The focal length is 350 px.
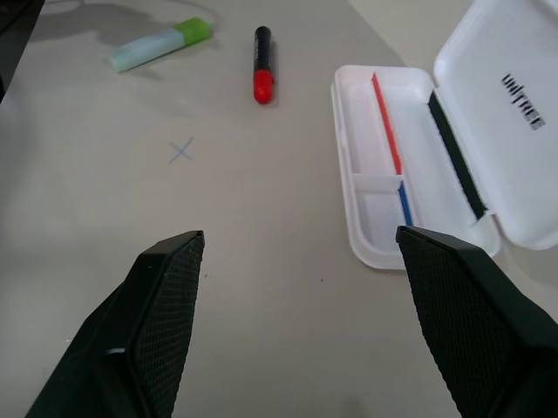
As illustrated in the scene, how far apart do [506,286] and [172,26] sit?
388mm

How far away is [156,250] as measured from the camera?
0.08m

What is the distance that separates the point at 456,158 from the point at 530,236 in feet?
0.27

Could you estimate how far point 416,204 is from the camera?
0.856 ft

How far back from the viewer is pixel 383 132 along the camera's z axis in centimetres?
29.8

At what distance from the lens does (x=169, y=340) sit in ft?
0.23

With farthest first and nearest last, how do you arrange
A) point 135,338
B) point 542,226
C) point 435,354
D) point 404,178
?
point 404,178 > point 542,226 > point 435,354 > point 135,338

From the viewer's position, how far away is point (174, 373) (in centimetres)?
7.4

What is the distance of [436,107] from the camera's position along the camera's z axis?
0.30m

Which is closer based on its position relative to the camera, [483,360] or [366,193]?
[483,360]

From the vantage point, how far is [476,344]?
2.52 inches

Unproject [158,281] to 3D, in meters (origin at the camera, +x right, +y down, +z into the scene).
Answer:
(-0.023, 0.014, 0.068)

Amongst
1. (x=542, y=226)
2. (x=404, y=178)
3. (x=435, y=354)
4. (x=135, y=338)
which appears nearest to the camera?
(x=135, y=338)

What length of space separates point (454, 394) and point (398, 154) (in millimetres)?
233

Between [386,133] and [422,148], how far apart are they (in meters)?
0.03

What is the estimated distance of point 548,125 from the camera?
212 mm

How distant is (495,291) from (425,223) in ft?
0.66

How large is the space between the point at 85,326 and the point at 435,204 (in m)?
0.25

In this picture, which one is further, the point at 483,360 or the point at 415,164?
the point at 415,164

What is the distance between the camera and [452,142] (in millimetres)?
276

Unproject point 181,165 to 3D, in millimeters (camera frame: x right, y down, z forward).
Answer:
(-73, -35, 273)

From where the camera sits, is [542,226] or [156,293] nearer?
[156,293]

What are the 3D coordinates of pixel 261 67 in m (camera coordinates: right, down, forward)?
(-0.011, -0.130, 0.311)
